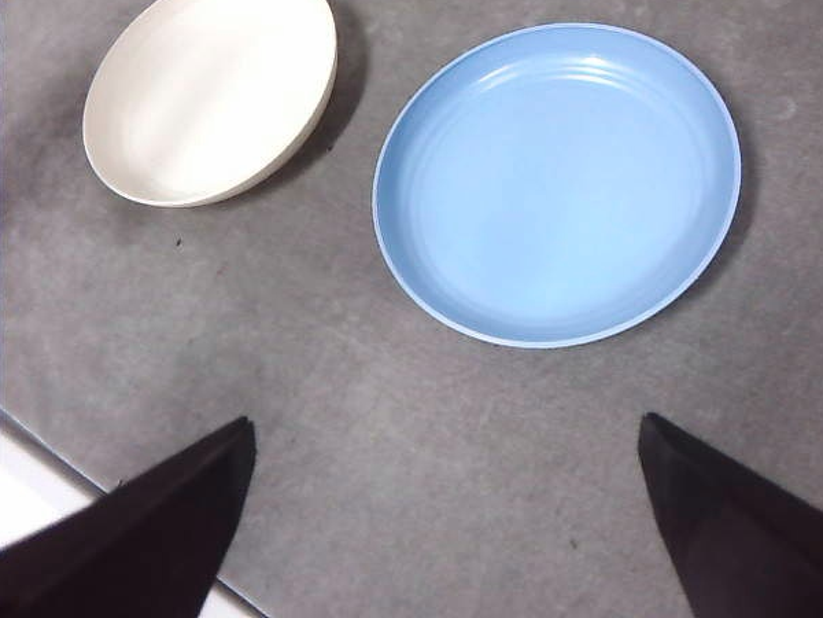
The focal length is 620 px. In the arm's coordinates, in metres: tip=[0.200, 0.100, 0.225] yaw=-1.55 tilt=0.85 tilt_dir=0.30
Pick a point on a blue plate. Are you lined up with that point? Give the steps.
Blue plate: at (558, 183)
Where the gripper would land if lowered straight down: (574, 520)
Gap right in the picture: about 0.008 m, after correcting for the viewing angle (in raw pixels, the point is left of the landing spot)
Gap up in the picture: about 0.182 m
Picture right, in the arm's axes = (cos(yaw), sin(yaw)) = (cos(-1.55), sin(-1.55)) = (0.021, -1.000)
Picture up, in the arm's axes = (-sin(yaw), cos(yaw)) = (1.000, 0.021)
Move = gap right * picture right + gap up * picture up = 0.008 * (0.021, -1.000) + 0.182 * (1.000, 0.021) = (0.182, -0.004) m
Target = tip + move = (0.200, 0.100) + (0.182, -0.004) = (0.382, 0.096) m
Distance to move = sqrt(0.182^2 + (-0.004)^2) = 0.182 m
Lined up (within 0.02 m)? 0.182 >= 0.02, so no
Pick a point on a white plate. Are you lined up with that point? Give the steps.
White plate: at (210, 83)
Where the gripper would land if lowered straight down: (574, 520)
Gap right in the picture: about -0.240 m
Gap up in the picture: about 0.308 m
Picture right, in the arm's axes = (cos(yaw), sin(yaw)) = (cos(-1.55), sin(-1.55)) = (0.021, -1.000)
Picture up, in the arm's axes = (-sin(yaw), cos(yaw)) = (1.000, 0.021)
Move = gap right * picture right + gap up * picture up = -0.240 * (0.021, -1.000) + 0.308 * (1.000, 0.021) = (0.303, 0.246) m
Target = tip + move = (0.200, 0.100) + (0.303, 0.246) = (0.503, 0.346) m
Distance to move = sqrt(0.303^2 + 0.246^2) = 0.390 m
Lined up (within 0.02 m)? 0.390 >= 0.02, so no
